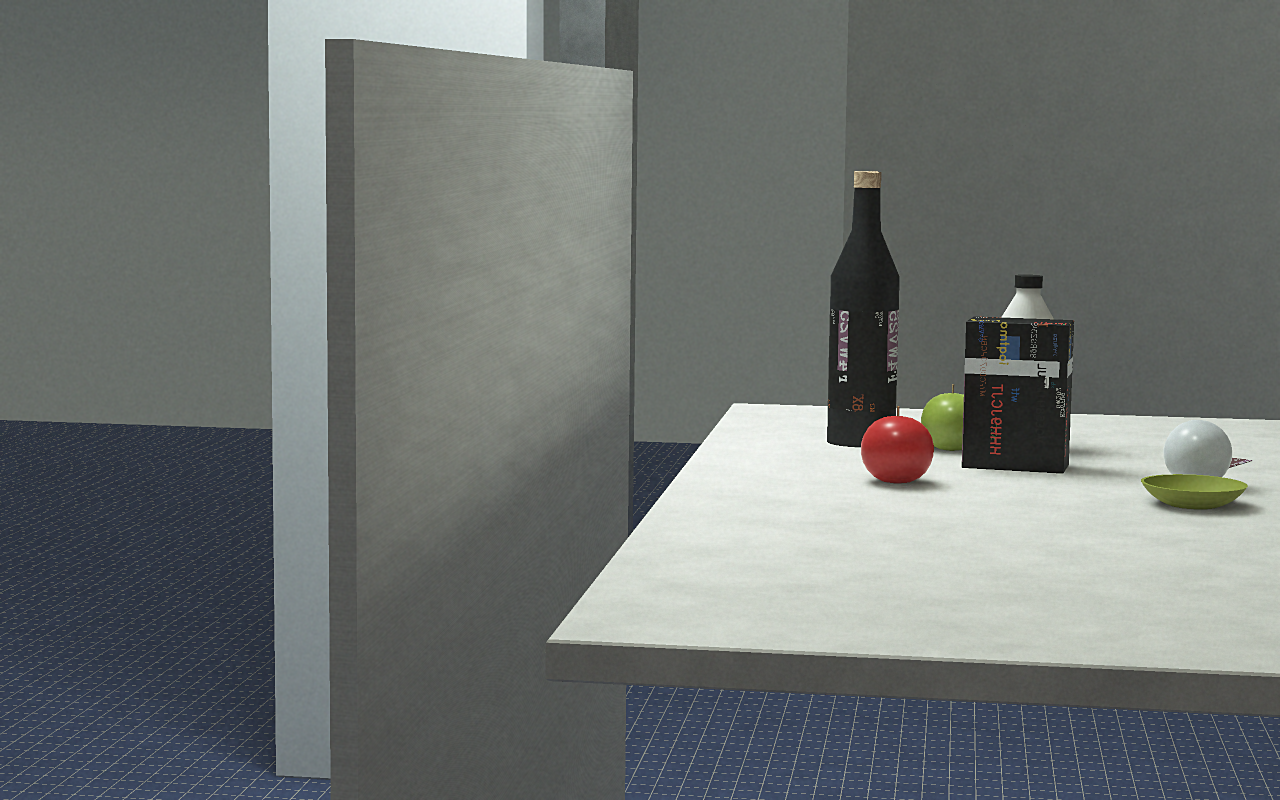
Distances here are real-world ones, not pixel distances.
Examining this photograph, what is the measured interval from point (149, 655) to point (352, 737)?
270.9cm

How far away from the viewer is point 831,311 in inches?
95.79

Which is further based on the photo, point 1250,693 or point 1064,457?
point 1064,457

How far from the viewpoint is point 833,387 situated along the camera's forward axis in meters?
2.435

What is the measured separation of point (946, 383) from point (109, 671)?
3387mm

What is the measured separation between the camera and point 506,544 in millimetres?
2056

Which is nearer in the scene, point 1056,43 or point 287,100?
point 287,100

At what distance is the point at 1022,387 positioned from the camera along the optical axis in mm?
2265

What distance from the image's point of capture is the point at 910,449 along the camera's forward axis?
85.01 inches

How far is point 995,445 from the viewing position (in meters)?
2.280

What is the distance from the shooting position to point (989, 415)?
2.278 m

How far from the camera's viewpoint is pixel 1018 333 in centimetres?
225.9

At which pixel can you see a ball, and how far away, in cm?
(1198, 449), 216.1 cm

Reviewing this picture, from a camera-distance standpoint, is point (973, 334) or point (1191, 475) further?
point (973, 334)

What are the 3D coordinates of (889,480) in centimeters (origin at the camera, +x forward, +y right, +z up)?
(217.9, 24.7, -8.0)

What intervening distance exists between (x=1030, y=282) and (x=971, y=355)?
0.522 ft

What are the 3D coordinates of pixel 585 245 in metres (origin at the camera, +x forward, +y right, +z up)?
(2.439, -0.060, 0.171)

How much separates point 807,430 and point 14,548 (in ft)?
10.106

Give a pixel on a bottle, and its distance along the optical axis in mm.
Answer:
(862, 323), 2405 mm
